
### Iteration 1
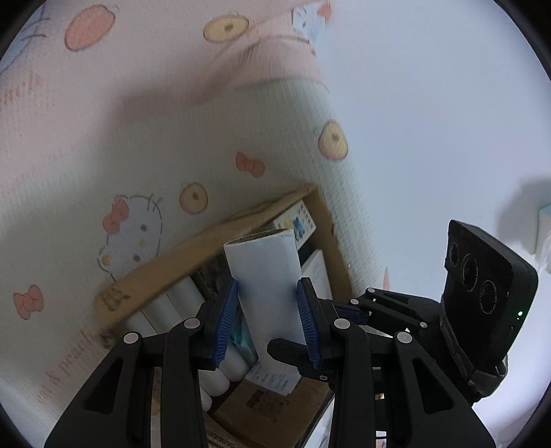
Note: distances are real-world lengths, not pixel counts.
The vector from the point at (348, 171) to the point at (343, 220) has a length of 7.6 cm.
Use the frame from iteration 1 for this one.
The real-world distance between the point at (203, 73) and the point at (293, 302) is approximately 37.3 cm.

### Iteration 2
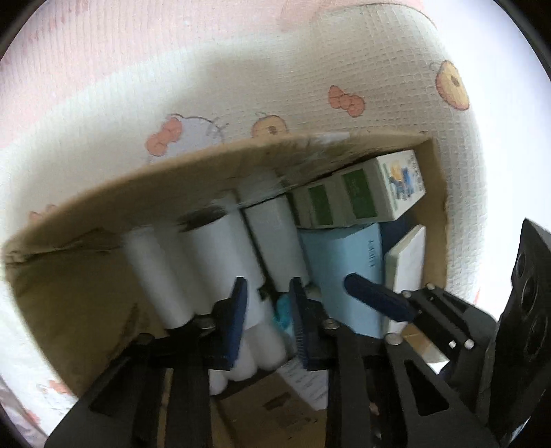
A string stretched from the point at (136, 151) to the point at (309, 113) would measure 22.7 cm.
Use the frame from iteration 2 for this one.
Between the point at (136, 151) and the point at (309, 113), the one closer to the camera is the point at (136, 151).
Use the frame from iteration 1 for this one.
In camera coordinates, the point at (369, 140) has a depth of 36.4 cm.
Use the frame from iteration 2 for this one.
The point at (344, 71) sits 20.8 cm from the camera.
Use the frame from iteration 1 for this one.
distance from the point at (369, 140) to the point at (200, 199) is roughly 34.2 cm
